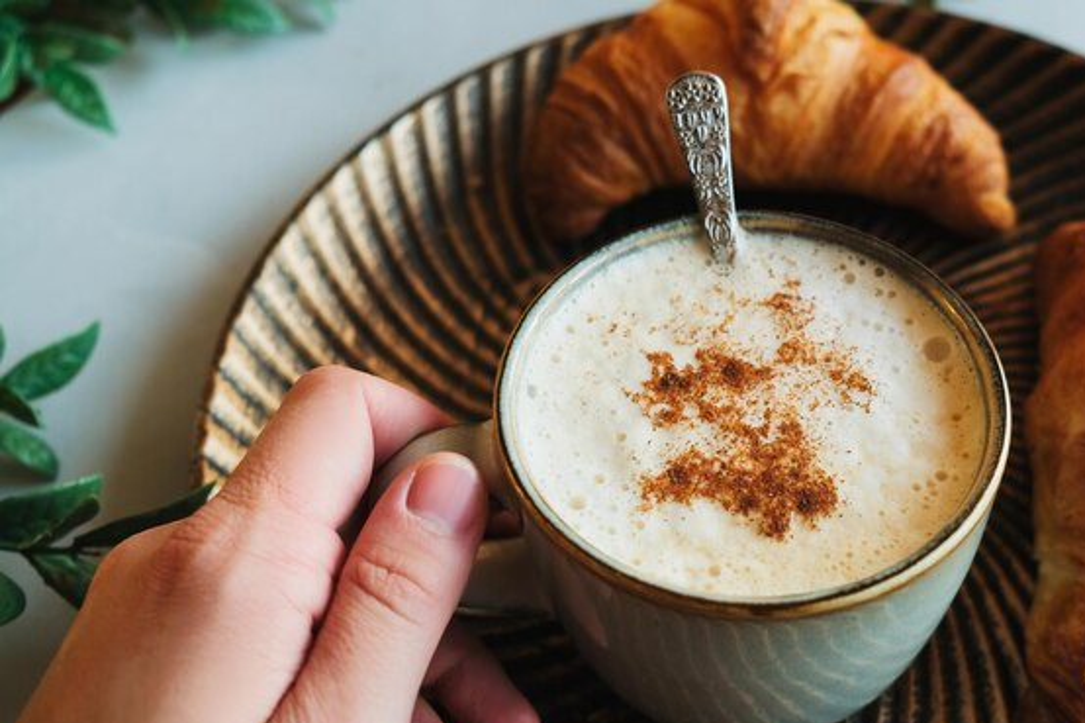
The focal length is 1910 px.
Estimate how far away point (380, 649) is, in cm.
32.7
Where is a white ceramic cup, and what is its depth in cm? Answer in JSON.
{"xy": [698, 629], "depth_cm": 32.3}
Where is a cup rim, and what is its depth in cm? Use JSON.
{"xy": [800, 598], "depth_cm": 31.6}
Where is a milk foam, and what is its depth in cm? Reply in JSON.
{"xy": [852, 441], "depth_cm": 34.7}
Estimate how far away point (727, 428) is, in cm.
35.2
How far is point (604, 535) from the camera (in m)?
0.336
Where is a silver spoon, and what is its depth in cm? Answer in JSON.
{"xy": [707, 155], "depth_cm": 37.2}
